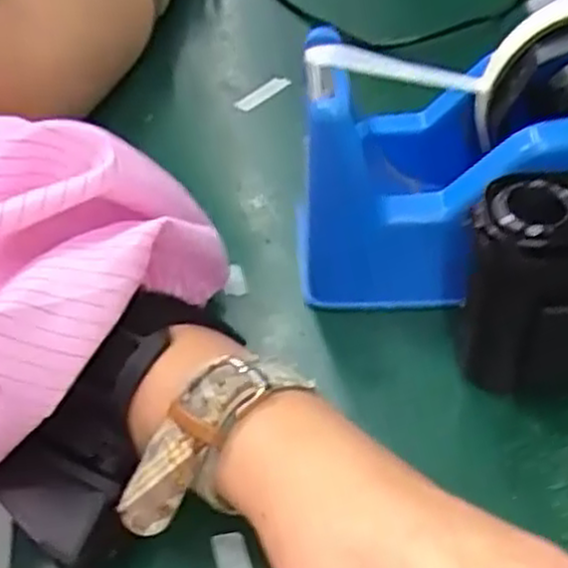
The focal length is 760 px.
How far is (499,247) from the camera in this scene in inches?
9.78

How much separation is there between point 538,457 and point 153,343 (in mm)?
149

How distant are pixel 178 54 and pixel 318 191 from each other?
9.47 inches

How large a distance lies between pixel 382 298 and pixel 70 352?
5.69 inches

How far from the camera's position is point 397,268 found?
319 millimetres

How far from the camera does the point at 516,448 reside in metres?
0.283

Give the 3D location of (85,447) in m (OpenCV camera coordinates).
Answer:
(-0.065, 0.054, 0.254)

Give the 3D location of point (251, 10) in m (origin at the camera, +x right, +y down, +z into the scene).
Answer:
(-0.018, -0.165, 0.505)

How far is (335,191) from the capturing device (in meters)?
0.297

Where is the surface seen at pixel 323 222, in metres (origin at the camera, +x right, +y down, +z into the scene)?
(0.016, -0.023, 0.308)

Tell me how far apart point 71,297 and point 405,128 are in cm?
17.4

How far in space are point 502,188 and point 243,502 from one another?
0.135 metres

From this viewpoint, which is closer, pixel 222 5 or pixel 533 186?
pixel 533 186

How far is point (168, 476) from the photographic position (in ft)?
0.741

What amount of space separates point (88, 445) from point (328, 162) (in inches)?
5.14

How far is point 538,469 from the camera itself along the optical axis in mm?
277

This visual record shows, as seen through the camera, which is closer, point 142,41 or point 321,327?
point 321,327

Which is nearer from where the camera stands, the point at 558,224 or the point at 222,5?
the point at 558,224

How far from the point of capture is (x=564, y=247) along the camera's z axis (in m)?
0.242

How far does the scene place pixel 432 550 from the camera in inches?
7.14

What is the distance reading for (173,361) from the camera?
24.3cm

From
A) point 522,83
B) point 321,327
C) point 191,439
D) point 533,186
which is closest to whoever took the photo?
point 191,439

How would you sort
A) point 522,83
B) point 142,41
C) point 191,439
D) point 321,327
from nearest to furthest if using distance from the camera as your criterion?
point 191,439 < point 522,83 < point 321,327 < point 142,41
